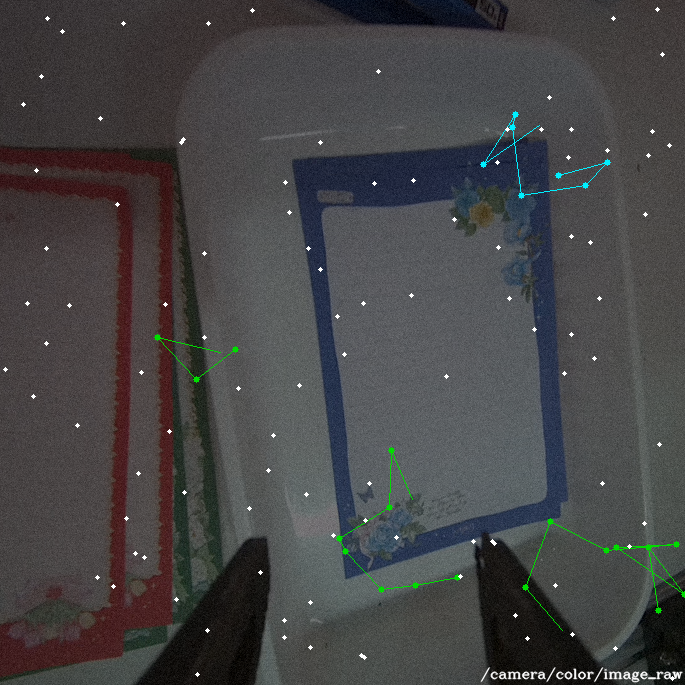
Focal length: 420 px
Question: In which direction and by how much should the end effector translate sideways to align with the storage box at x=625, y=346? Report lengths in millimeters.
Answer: The side-to-side move that centers the gripper on the storage box at x=625, y=346 is 175 mm right.

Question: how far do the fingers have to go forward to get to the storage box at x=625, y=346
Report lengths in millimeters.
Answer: Along the gripper's pointing direction, the storage box at x=625, y=346 lies ahead of the fingertips by 191 mm.

